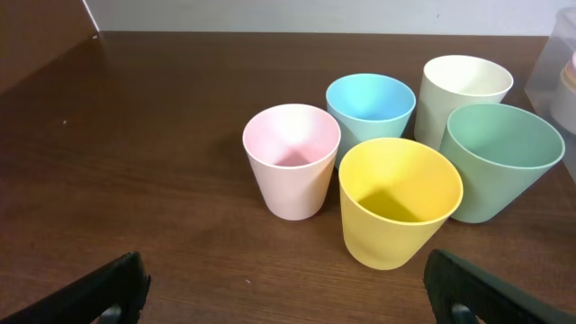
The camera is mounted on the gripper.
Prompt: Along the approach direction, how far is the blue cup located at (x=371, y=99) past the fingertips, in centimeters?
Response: Approximately 22.2 centimeters.

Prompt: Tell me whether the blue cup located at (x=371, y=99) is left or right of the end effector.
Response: Looks like right.

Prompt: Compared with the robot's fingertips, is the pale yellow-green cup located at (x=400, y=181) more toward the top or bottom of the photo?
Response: The pale yellow-green cup located at (x=400, y=181) is closer to the top edge than the robot's fingertips.

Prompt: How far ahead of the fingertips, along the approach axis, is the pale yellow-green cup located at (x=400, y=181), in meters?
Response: About 0.132 meters.

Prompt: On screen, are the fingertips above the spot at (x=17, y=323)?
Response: Yes.

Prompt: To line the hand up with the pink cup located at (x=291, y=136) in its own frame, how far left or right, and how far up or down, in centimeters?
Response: In the gripper frame, pointing the fingers straight at the pink cup located at (x=291, y=136) calls for a shift of 0.2 centimeters right and 2.4 centimeters down.

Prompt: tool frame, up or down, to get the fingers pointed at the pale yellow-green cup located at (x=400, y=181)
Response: To aim directly at the pale yellow-green cup located at (x=400, y=181), the end effector must shift, in its own frame, down.

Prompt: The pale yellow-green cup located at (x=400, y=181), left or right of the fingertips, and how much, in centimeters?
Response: Roughly 8.9 centimeters right for the pale yellow-green cup located at (x=400, y=181).

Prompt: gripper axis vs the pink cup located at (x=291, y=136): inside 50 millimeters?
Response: Yes.

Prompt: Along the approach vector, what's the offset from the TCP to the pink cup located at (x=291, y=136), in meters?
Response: Roughly 0.180 meters.

